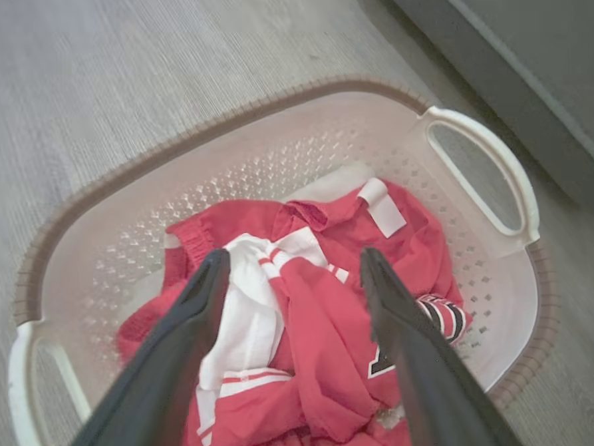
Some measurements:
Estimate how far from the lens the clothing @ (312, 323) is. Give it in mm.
Around 190 mm.
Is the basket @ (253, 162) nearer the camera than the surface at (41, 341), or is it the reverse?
The closer one is the surface at (41, 341).
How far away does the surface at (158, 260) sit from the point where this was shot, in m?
The surface at (158, 260) sits about 0.277 m away.
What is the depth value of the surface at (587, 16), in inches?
Roughly 9.3 in from the viewpoint.
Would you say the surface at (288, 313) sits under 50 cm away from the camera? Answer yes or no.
yes
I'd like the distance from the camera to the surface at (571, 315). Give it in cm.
About 37.4 cm from the camera.
